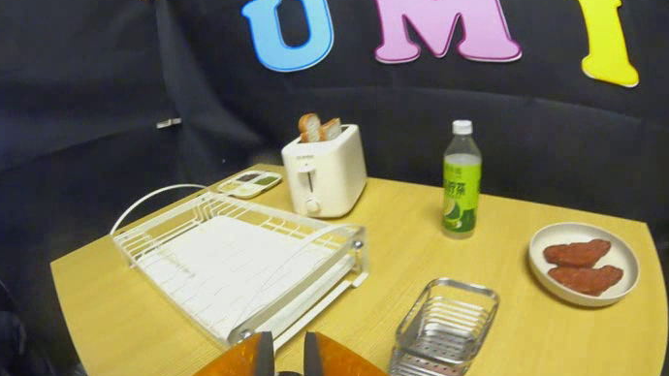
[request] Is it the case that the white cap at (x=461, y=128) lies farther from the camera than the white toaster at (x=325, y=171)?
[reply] No
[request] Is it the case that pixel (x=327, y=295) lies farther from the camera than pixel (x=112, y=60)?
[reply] No
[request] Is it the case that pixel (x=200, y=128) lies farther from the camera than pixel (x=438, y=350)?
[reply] Yes
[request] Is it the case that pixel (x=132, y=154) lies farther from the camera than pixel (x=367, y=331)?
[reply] Yes
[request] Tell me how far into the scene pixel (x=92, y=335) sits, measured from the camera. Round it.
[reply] 33 centimeters
